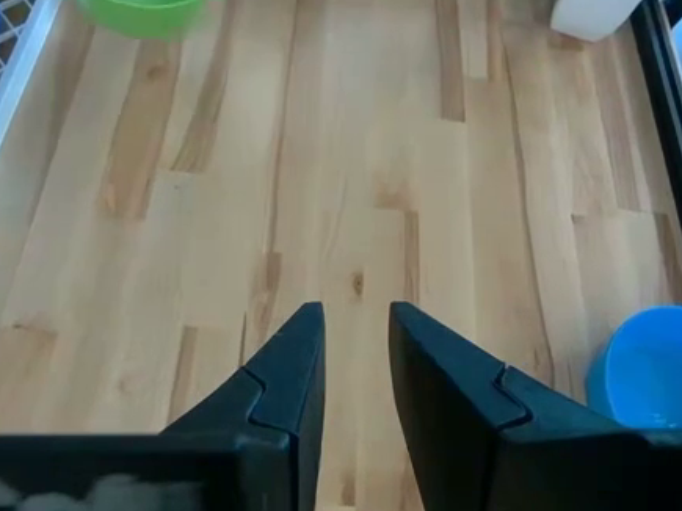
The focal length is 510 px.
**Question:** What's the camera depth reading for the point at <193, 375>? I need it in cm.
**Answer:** ~35.7 centimeters

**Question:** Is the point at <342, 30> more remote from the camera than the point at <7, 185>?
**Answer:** Yes

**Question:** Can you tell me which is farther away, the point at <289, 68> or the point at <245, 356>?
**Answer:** The point at <289, 68>

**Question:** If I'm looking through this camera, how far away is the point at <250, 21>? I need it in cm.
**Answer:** ~48.6 centimeters

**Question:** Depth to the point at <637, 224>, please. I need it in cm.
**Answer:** ~44.4 centimeters

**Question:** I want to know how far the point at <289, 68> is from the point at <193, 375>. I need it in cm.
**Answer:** ~28.7 centimeters

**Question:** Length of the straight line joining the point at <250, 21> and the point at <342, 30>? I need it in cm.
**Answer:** ~9.0 centimeters

